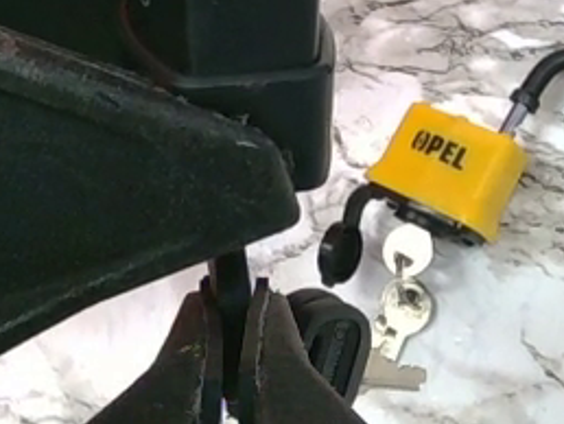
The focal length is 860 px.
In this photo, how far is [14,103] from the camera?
0.090 m

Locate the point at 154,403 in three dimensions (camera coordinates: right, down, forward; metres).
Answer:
(-0.014, 0.021, 0.095)

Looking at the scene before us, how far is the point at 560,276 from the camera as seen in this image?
0.296m

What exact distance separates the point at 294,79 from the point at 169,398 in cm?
4.0

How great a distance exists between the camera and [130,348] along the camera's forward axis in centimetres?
38.3

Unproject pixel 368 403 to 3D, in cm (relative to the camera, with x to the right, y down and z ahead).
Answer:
(3.2, 7.2, 32.3)

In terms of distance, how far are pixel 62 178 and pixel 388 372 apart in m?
0.239

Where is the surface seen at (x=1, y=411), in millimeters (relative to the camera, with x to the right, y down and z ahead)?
(-136, 97, 416)

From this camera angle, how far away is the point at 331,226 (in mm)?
316

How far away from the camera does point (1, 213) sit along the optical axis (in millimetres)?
97

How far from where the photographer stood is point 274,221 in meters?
0.105

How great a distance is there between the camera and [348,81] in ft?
1.142

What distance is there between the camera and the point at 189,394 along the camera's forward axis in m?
0.098

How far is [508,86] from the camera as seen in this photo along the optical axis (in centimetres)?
31.5

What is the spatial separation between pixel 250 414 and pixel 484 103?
0.809 feet

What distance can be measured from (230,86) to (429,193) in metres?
0.198
